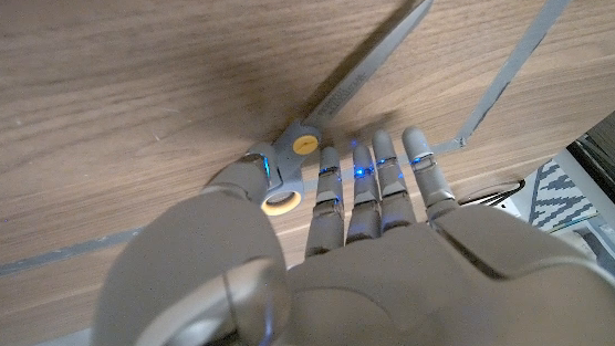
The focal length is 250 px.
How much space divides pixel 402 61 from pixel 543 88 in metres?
0.166

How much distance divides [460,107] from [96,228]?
31.5 cm

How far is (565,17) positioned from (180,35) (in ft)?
0.756

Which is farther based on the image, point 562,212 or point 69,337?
point 562,212

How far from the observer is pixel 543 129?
0.931 ft

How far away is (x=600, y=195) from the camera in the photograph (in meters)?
1.065

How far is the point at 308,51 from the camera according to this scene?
131mm

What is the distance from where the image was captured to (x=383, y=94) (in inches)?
6.64

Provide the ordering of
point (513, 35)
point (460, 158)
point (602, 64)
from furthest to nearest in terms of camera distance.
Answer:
point (460, 158), point (602, 64), point (513, 35)

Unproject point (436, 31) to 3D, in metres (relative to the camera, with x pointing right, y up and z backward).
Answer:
(0.074, 0.075, -0.140)

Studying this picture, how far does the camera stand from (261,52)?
12.6 centimetres

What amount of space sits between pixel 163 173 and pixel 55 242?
0.118 metres

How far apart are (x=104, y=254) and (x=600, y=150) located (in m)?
1.953

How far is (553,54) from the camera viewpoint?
0.181 meters

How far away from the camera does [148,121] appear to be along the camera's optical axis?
0.142 metres

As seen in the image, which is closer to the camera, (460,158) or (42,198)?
(42,198)

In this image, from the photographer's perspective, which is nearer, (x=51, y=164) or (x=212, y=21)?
(x=212, y=21)

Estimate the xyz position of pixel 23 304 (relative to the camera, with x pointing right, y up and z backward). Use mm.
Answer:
(-308, -132, -279)

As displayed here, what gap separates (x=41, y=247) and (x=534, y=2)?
380mm

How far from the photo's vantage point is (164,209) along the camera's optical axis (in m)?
0.210

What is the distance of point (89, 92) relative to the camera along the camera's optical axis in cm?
12.1

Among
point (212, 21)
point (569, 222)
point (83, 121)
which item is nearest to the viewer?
point (212, 21)

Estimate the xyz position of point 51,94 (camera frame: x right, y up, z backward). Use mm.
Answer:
(-117, 33, -118)
